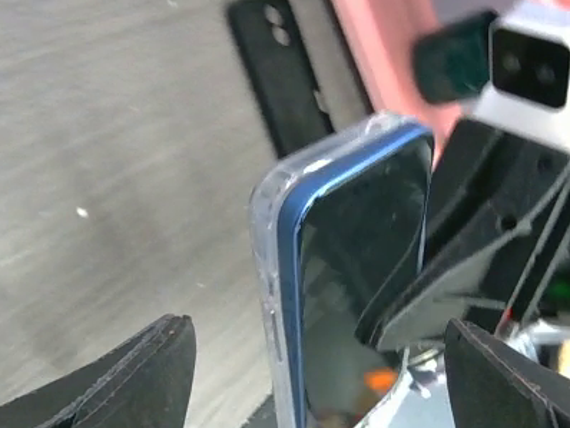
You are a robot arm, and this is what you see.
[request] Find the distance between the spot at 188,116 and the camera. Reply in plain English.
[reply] Measured from the camera, the spot at 188,116 is 41.8 cm away.
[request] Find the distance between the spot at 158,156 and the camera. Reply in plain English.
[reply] Measured from the camera, the spot at 158,156 is 39.4 cm away.
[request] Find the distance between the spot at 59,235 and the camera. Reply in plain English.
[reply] Measured from the camera, the spot at 59,235 is 33.5 cm away.
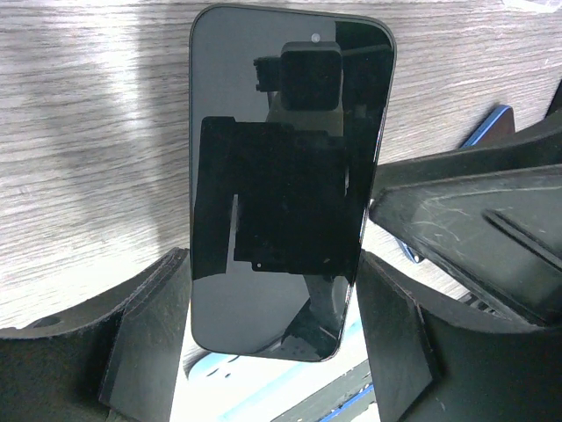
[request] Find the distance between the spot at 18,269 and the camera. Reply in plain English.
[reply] Measured from the camera, the spot at 18,269 is 13.9 cm away.
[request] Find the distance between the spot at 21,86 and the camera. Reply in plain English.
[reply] Measured from the camera, the spot at 21,86 is 11.4 cm away.
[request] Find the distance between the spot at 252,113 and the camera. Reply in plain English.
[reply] Measured from the camera, the spot at 252,113 is 12.4 cm away.
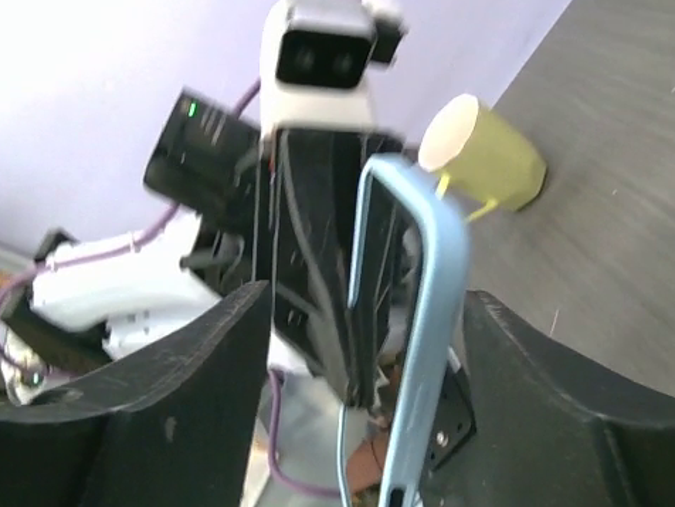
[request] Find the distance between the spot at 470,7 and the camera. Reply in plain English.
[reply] Measured from the camera, the spot at 470,7 is 69.0 cm away.
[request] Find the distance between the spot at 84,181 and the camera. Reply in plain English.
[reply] Measured from the camera, the spot at 84,181 is 74.9 cm away.
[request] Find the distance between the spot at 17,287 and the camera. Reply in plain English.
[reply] Measured from the camera, the spot at 17,287 is 49.2 cm away.
